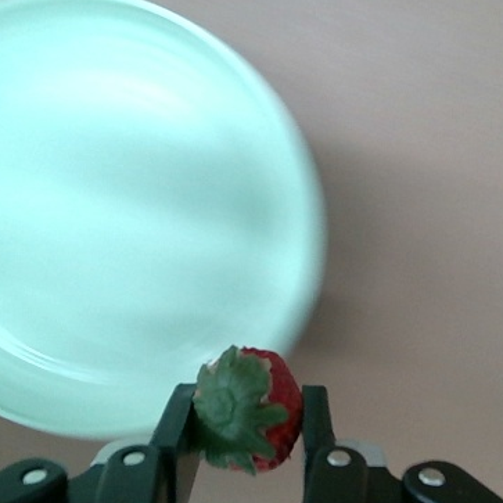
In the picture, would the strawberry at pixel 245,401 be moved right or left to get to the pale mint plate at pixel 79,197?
left
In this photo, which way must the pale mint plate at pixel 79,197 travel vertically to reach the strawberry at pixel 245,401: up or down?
down
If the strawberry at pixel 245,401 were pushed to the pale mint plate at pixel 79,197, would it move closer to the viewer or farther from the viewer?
farther
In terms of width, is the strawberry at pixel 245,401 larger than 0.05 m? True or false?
false
